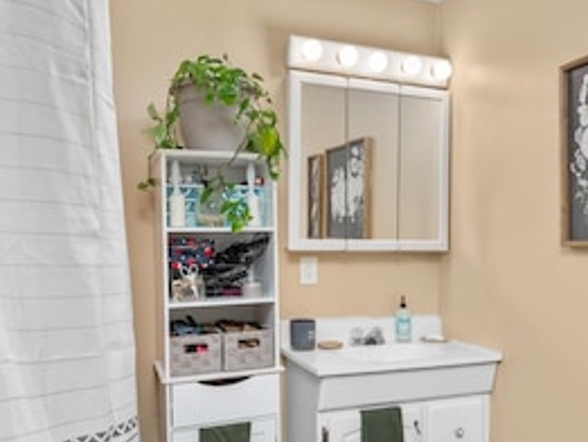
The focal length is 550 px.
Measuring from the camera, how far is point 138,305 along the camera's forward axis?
2.25 m

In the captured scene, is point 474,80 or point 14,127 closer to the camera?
point 14,127

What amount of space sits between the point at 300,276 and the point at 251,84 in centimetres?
87

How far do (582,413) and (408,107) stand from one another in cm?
150

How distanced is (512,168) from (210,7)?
1435mm

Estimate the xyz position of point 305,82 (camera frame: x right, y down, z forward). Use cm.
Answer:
(7, -60, 243)

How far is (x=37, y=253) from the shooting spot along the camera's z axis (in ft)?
2.13

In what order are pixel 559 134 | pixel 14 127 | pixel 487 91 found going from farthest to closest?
pixel 487 91 → pixel 559 134 → pixel 14 127

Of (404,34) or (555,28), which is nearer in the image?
(555,28)

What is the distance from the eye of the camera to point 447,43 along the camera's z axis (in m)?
2.66

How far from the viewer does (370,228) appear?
248 centimetres

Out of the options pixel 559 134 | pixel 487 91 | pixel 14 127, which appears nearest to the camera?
pixel 14 127

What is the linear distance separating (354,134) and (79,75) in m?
1.88

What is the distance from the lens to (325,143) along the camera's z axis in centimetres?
246

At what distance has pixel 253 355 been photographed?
2066 millimetres

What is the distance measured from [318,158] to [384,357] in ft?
3.03

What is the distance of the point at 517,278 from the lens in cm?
213

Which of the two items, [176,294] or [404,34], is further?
[404,34]

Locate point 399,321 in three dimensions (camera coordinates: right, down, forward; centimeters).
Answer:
(52, 48, 254)

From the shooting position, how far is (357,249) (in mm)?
2455

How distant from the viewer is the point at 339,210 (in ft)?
8.09

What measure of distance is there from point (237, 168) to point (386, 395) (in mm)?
1080

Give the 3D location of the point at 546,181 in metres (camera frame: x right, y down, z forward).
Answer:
(0.96, -0.14, 2.00)
